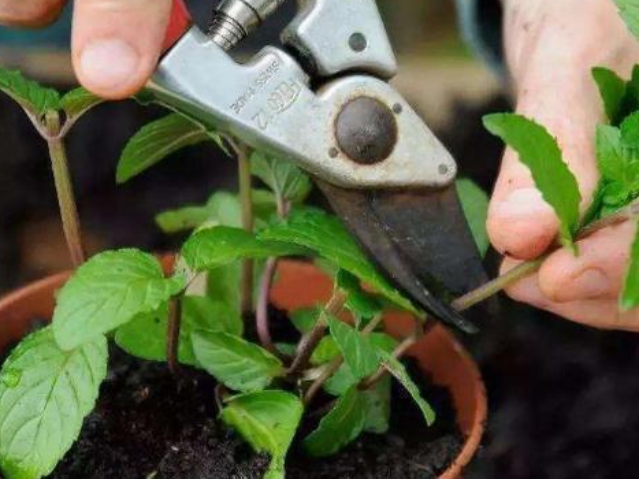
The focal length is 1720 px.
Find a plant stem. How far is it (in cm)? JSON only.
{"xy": [539, 260], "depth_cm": 38.3}
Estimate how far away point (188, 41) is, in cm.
37.0
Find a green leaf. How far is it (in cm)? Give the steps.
Position in the image: (333, 249)
Edge pixels: (286, 218), (419, 312)
Span in the image = √((419 − 286)² + (312 − 218)²) = 163 px
Physical span ≈ 3.6 cm
Distance = focal length × physical span ÷ span in the image = 1720 × 3.6 ÷ 163 = 38.0 cm
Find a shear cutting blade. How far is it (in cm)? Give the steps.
Position in the image: (415, 242)
Edge pixels: (316, 181), (475, 327)
Span in the image = √((475 − 316)² + (327 − 181)²) = 216 px
Physical span ≈ 4.9 cm
Distance = focal length × physical span ÷ span in the image = 1720 × 4.9 ÷ 216 = 39.0 cm
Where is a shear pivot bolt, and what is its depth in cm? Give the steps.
Position in the image: (366, 130)
Edge pixels: (353, 100), (379, 162)
Span in the image = √((379 − 353)² + (162 − 100)²) = 67 px
Physical span ≈ 1.5 cm
Distance = focal length × physical span ÷ span in the image = 1720 × 1.5 ÷ 67 = 38.5 cm
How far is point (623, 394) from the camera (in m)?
0.497
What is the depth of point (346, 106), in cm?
38.4
